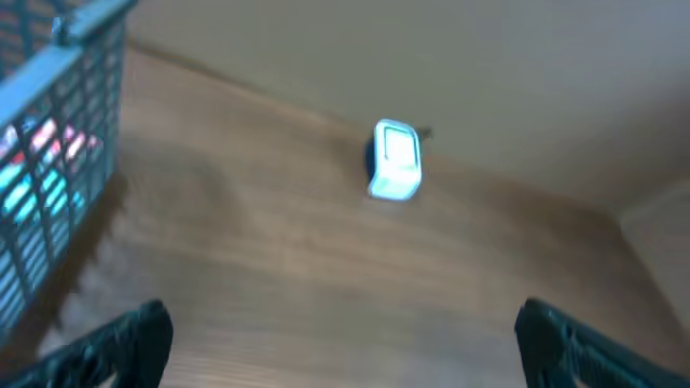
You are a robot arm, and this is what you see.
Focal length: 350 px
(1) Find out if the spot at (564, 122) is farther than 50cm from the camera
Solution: yes
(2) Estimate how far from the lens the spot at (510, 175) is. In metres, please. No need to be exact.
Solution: Approximately 0.87m.
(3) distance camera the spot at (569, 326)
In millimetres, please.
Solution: Estimated at 76mm.
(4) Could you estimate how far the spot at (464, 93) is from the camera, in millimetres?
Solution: About 696mm from the camera.
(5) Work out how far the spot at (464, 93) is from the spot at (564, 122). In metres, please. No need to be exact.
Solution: Close to 0.24m.
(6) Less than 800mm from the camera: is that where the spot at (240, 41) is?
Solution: yes
